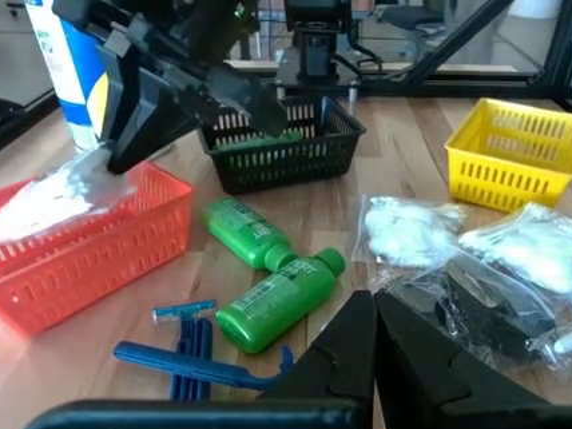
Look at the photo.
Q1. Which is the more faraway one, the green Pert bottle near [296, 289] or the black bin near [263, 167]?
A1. The black bin

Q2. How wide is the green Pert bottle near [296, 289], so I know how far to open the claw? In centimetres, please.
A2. 3.6 cm

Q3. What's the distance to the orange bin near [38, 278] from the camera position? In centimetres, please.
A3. 26.1 cm

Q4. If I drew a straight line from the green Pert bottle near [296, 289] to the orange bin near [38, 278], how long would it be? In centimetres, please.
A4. 15.8 cm

